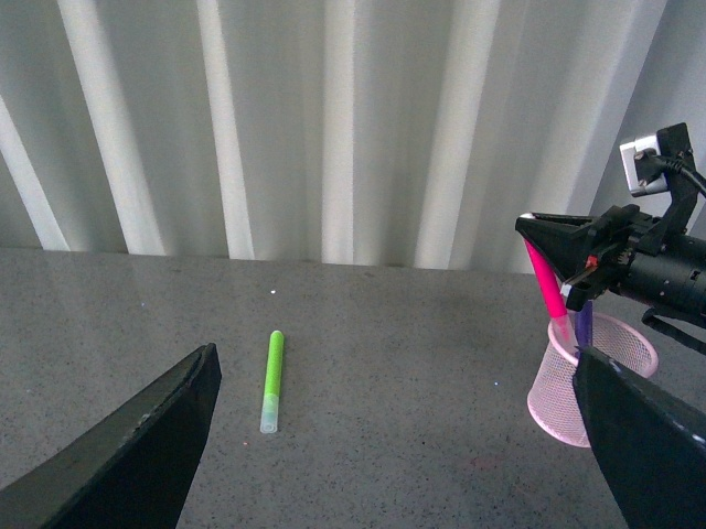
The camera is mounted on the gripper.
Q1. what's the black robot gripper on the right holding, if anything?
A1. It's holding a bright pink marker over the mesh cup.

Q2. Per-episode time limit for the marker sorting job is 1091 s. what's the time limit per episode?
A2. The time limit is 1091 s per episode.

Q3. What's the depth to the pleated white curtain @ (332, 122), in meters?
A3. 0.566

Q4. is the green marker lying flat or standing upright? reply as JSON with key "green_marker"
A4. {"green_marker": "lying flat"}

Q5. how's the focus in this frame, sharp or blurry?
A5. Mostly sharp

